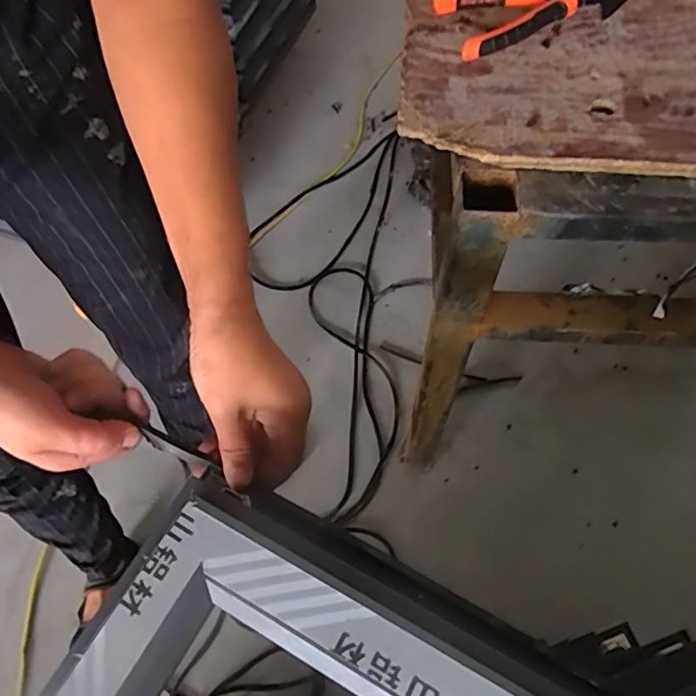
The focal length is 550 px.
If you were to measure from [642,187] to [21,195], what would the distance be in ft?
1.80

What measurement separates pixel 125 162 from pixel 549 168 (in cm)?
39.0

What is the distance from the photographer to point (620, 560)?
38.72 inches

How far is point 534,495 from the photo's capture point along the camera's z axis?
106.5 centimetres

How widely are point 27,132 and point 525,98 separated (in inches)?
16.75

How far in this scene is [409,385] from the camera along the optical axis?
1180 millimetres

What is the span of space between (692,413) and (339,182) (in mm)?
1010

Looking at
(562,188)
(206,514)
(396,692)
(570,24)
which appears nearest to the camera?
(396,692)

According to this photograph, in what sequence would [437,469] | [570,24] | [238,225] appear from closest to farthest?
[238,225], [570,24], [437,469]

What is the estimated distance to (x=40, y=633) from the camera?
944 millimetres

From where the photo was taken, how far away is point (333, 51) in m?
1.79

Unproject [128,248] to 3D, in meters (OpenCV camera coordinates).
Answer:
(-0.238, -0.106, 0.602)

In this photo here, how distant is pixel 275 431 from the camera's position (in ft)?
1.15

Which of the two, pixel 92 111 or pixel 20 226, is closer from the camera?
pixel 92 111

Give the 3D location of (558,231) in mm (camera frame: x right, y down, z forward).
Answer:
(176, -96, 464)

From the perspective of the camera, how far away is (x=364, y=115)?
160.2 centimetres

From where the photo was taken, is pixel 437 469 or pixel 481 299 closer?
pixel 481 299

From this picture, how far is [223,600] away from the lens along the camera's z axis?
26.1 cm

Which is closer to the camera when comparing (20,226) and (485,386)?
(20,226)

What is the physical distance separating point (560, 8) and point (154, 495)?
3.251 feet

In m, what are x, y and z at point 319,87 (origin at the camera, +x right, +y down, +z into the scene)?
(-0.083, -0.770, 1.683)

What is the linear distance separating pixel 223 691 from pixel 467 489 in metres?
0.58

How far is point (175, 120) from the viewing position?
0.34 metres
